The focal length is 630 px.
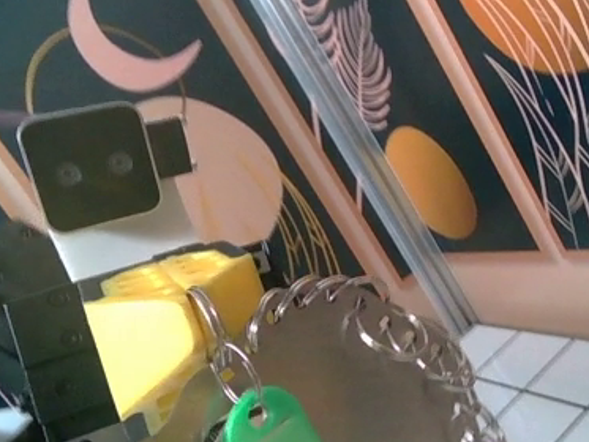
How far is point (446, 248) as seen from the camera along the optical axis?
91.9 cm

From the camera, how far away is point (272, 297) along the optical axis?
170 millimetres

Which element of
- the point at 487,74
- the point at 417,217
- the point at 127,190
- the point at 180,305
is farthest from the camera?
the point at 417,217

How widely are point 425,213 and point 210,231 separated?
31.1 centimetres

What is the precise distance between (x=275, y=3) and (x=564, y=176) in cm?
47.0

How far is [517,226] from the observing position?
0.749 meters

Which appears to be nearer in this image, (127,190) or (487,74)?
(127,190)

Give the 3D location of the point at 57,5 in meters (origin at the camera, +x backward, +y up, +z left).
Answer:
(-0.808, 0.263, 0.287)

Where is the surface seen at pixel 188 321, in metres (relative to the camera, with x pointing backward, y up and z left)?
(-0.161, -0.026, 0.027)

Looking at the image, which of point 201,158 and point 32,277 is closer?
point 32,277

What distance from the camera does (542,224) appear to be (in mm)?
707

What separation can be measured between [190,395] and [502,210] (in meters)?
0.654

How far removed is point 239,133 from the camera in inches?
34.71

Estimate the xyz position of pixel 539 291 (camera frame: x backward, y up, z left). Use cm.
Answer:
(-78.4, -9.2, -32.0)

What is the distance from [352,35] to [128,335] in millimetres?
706

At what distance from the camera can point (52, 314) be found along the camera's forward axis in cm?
22.4

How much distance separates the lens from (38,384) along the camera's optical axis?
22.0 centimetres

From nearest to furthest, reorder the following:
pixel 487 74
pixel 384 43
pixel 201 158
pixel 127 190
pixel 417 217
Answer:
pixel 127 190, pixel 487 74, pixel 384 43, pixel 201 158, pixel 417 217

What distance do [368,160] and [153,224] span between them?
0.707 meters

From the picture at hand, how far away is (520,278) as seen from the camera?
2.634 ft

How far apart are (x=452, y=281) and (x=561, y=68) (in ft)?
1.476

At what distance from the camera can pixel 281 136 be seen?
0.902 m
